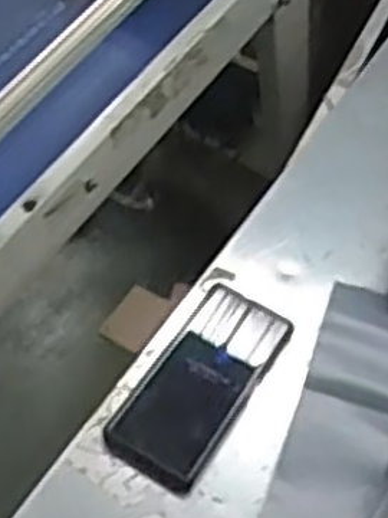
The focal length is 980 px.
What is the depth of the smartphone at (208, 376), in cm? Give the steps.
Opposite edges: (250, 298), (137, 472)
True size across the view ≈ 15.7 cm
Size in the image = √((250 - 137)² + (472 - 298)²) = 207 px
Depth = focal length · true size / size in the image = 980 · 15.7 / 207 = 74.3 cm
